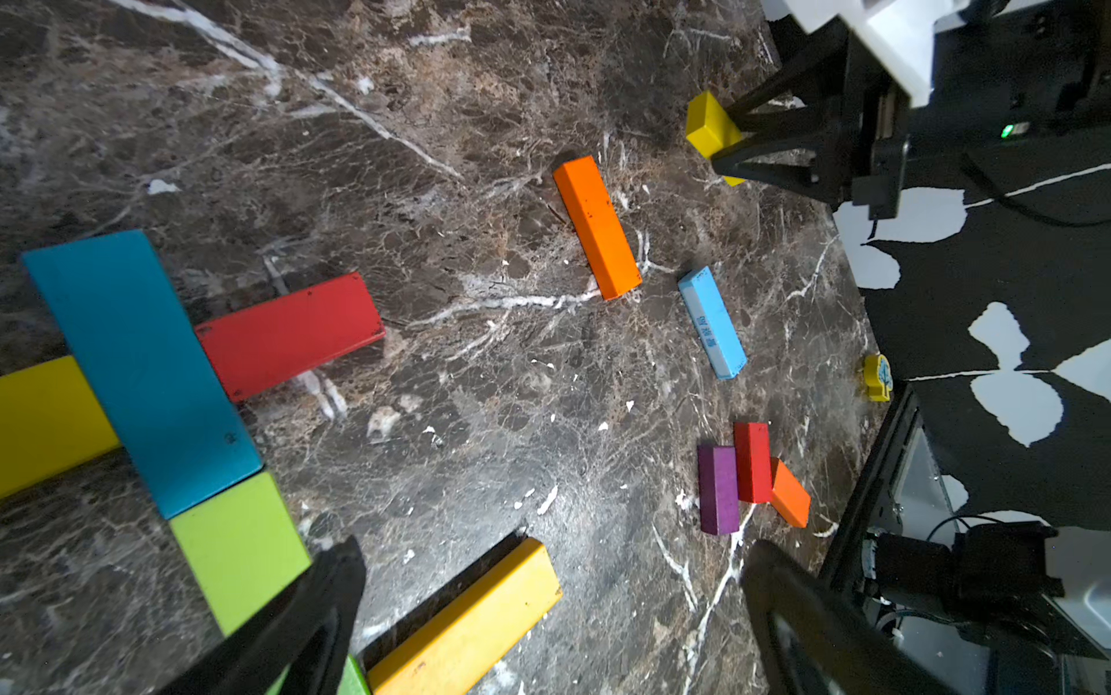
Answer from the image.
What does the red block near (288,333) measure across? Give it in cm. Approx. 2.9 cm
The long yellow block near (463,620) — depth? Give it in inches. Approx. 6.9 in
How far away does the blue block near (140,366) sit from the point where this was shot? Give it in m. Approx. 0.130 m
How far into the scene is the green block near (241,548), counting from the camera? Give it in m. Approx. 0.138 m
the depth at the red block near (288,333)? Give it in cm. Approx. 15.5 cm
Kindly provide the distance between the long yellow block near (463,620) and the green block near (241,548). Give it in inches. Approx. 3.7 in
